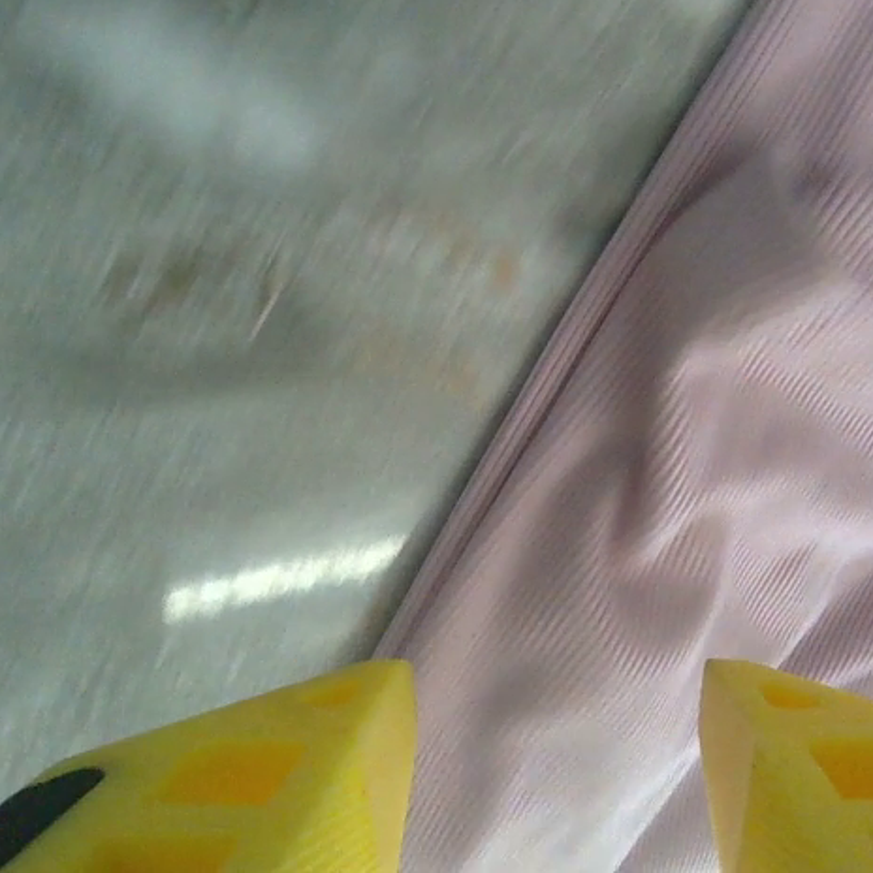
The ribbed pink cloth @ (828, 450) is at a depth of 14.9 centimetres.
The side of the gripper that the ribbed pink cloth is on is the right.
